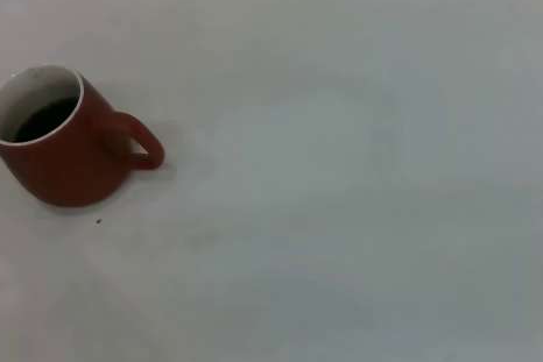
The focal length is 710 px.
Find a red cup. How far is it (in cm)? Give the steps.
Pixel: (55, 144)
Edges: (21, 184), (105, 100)
Size in pixels = √((105 - 21)² + (184 - 100)²) = 119 px
Actual size ≈ 9.5 cm
Distance from the camera = focal length · actual size / size in pixels = 710 · 9.5 / 119 = 56.7 cm
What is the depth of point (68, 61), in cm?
68.5
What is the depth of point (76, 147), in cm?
55.6
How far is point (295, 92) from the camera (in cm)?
63.7
